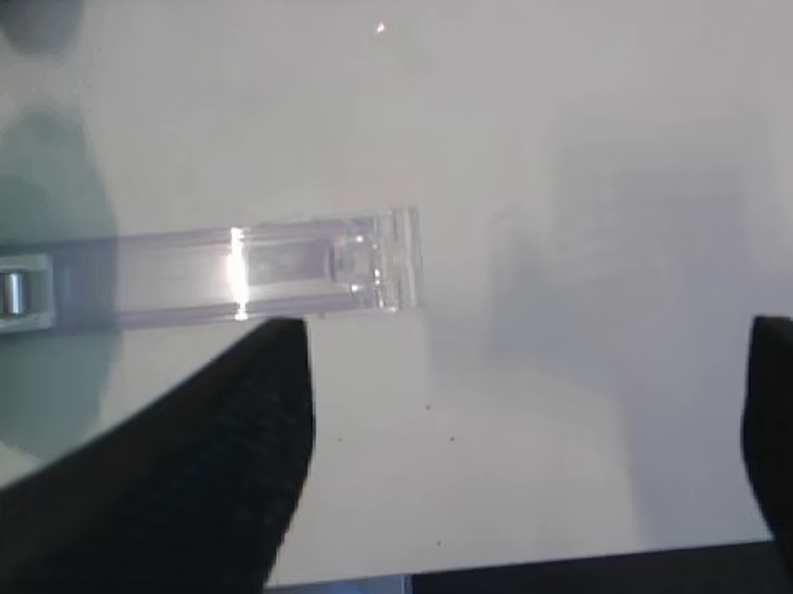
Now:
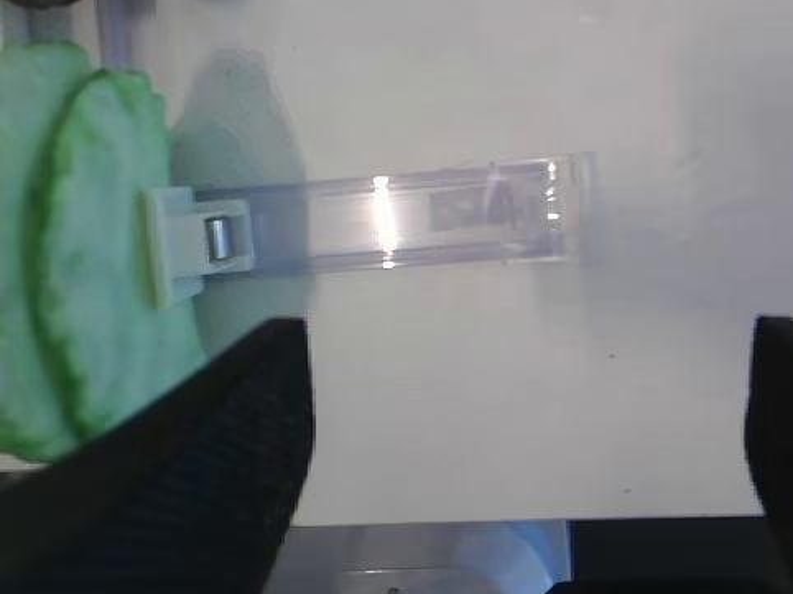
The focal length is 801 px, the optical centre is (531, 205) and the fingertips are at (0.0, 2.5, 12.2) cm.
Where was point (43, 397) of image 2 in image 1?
out of view
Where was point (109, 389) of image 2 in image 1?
out of view
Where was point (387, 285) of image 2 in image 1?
[200, 342]
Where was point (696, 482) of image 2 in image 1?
[528, 528]
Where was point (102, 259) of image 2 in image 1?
out of view
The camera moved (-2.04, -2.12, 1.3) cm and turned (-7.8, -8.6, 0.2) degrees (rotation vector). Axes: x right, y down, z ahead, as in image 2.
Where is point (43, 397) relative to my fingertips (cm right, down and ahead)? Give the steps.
In image 1: out of view, so can't triangulate
Depth by eye ≈ 19.9 cm
Right of the camera = (x - centre x) × depth / focal length = (43 - 531) × 19.9 / 801 = -12.1 cm
Down from the camera = (y - centre y) × depth / focal length = (397 - 205) × 19.9 / 801 = 4.8 cm
From the fingertips = (right, down, depth) - fingertips = (-12.1, 4.8, 19.9) - (0.0, 2.5, 12.2) = (-12.1, 2.3, 7.7) cm
Between the fingers? no
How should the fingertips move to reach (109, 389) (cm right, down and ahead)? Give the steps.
In image 1: out of view, so can't triangulate
Depth by eye ≈ 21.7 cm
Right of the camera ≈ -11.3 cm
Down from the camera ≈ 4.9 cm
From the fingertips = (right, down, depth) - fingertips = (-11.3, 4.9, 21.7) - (0.0, 2.5, 12.2) = (-11.3, 2.4, 9.5) cm
Between the fingers? no
